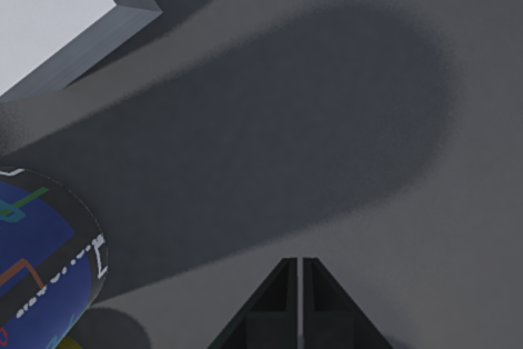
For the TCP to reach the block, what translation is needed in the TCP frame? Left 6.6 centimeters; up 6.1 centimeters; forward 3.4 centimeters.
